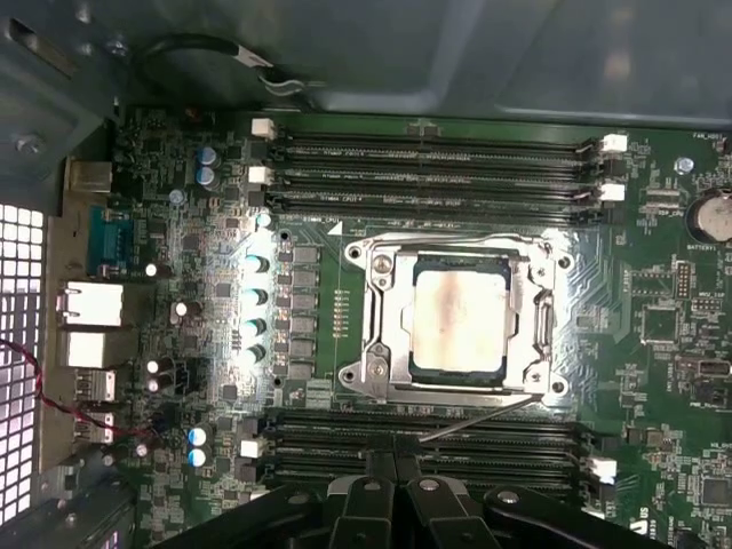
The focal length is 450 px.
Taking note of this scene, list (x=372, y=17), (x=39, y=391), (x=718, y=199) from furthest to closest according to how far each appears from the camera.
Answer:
(x=718, y=199) → (x=39, y=391) → (x=372, y=17)

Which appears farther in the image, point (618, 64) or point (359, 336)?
point (359, 336)

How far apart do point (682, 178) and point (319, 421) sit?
200 mm

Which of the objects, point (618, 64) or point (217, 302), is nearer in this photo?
point (618, 64)

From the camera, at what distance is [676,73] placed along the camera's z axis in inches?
6.27

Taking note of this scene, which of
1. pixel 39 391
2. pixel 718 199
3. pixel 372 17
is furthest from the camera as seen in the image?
pixel 718 199

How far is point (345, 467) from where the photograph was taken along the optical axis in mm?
203

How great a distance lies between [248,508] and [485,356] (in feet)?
0.41

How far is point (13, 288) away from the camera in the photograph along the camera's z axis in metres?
0.16

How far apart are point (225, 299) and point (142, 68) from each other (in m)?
0.10

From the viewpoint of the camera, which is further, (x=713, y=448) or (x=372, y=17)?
(x=713, y=448)

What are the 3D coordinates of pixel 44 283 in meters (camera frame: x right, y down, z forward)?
(-0.124, 0.001, 0.173)

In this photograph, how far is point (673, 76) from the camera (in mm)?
161

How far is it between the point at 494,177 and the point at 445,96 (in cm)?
4.3

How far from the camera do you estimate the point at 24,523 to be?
0.17 meters

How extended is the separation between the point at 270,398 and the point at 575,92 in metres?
0.18

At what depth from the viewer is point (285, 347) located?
0.21 m

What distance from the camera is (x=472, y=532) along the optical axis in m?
0.09

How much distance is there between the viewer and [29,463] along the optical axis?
0.17 meters

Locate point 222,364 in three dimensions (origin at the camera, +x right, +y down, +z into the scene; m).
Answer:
(-0.066, 0.039, 0.208)

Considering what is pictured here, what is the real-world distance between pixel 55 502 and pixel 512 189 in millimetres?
233

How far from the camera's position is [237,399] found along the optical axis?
208 mm

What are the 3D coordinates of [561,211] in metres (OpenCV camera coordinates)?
(0.088, -0.031, 0.204)
